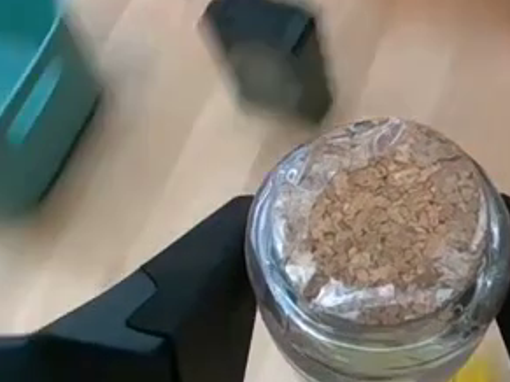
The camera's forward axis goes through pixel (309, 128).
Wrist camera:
> What are the coordinates, in cm, of the grey-brown-topped jar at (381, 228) in a camera-centered frame with axes x forward, y left, z up?
(7.7, -1.0, -1.4)
